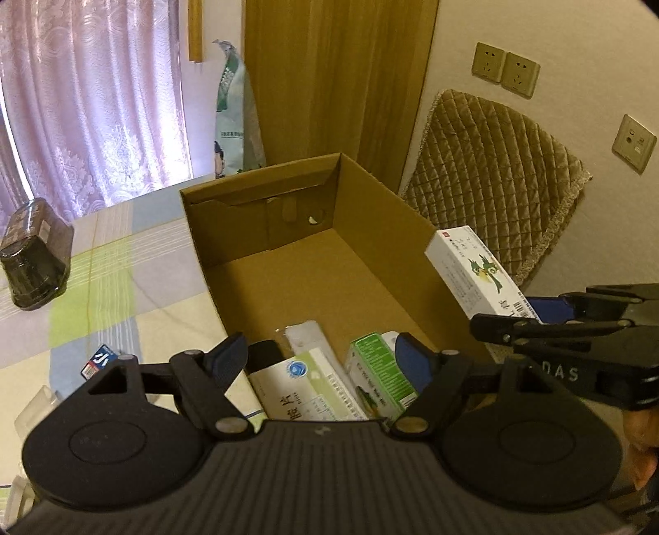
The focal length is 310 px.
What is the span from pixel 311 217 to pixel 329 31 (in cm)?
40.3

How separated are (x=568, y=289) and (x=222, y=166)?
2.522 ft

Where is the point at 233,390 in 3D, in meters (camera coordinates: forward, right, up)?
(0.286, -0.091, -0.131)

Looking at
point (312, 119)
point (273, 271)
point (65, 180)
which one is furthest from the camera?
point (65, 180)

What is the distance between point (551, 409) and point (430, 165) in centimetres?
75.8

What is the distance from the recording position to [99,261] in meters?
0.39

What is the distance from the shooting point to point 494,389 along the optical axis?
8.0cm

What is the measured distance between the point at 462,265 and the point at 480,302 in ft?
0.09

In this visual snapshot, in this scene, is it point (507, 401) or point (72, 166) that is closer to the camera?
point (507, 401)

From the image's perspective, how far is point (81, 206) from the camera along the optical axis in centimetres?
109.0

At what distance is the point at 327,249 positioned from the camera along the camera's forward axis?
0.44 meters

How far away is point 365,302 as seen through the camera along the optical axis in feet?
1.25

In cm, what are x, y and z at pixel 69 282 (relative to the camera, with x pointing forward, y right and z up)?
(35.0, -38.6, -3.1)

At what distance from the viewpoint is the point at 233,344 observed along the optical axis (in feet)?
0.40

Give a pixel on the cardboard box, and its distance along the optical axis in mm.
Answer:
(371, 198), 361 mm

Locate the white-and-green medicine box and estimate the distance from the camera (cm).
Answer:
(307, 391), 24.8 cm

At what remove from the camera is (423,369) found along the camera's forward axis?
0.352 ft

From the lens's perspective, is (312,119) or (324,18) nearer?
(324,18)

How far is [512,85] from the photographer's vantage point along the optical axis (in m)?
0.50
